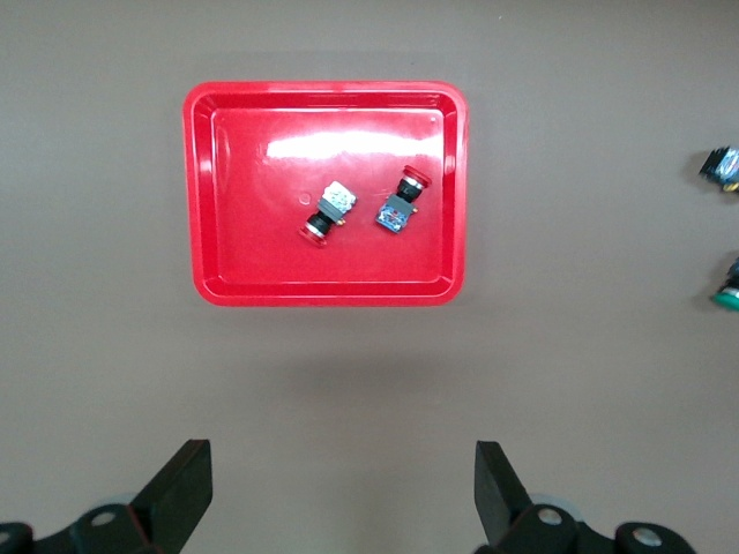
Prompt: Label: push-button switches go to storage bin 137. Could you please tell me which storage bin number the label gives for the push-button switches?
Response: Bin 137

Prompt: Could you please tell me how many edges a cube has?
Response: 12 edges

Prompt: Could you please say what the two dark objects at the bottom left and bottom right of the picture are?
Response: Gripper fingers or jaws

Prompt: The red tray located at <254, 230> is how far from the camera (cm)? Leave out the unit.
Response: 56.7

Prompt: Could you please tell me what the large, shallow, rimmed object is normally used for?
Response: Holding or carrying items

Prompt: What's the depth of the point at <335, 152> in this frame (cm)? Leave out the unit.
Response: 55.2

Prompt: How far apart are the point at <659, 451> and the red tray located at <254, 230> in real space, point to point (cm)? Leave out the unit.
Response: 63.3

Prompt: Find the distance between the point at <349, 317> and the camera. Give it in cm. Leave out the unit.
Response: 58.7

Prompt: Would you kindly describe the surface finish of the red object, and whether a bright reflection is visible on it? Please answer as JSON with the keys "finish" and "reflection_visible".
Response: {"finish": "glossy", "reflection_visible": true}

